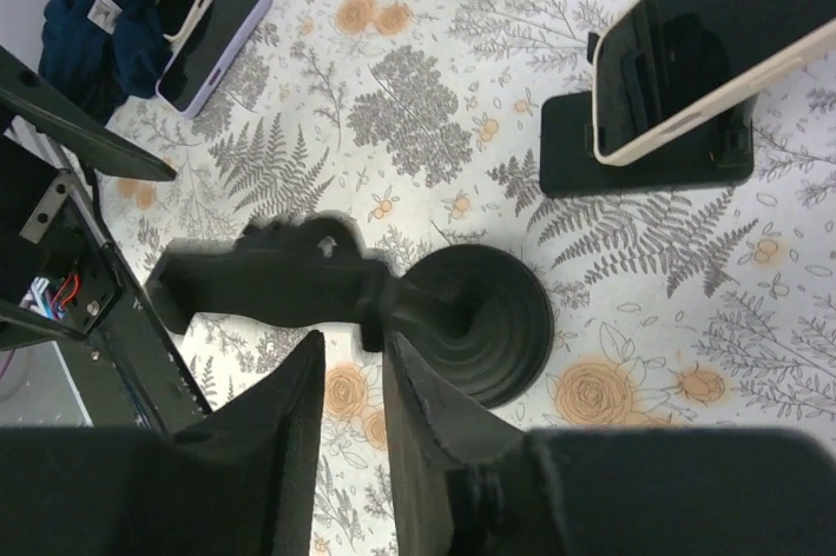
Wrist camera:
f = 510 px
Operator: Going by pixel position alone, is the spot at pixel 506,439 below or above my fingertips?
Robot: In the image, the spot at pixel 506,439 is below the fingertips.
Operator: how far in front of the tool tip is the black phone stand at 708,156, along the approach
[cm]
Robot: The black phone stand at 708,156 is 15.9 cm ahead.
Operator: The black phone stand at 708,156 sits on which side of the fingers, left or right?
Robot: For the black phone stand at 708,156, it's right.
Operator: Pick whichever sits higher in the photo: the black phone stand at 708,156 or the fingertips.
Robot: In the photo, the black phone stand at 708,156 appears higher than the fingertips.
